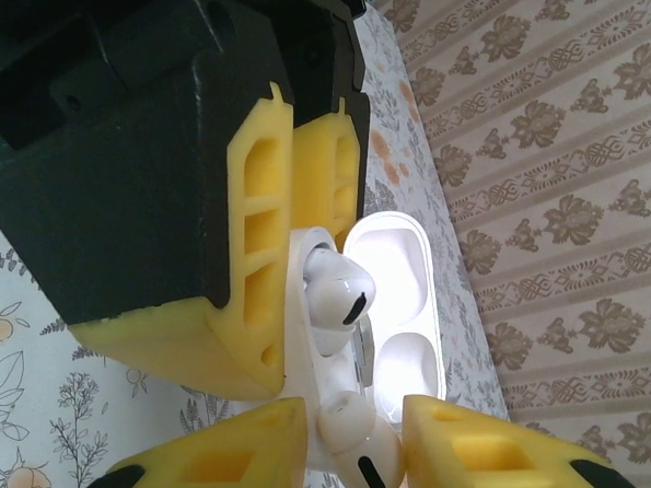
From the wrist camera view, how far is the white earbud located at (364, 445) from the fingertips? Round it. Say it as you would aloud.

One centimetre

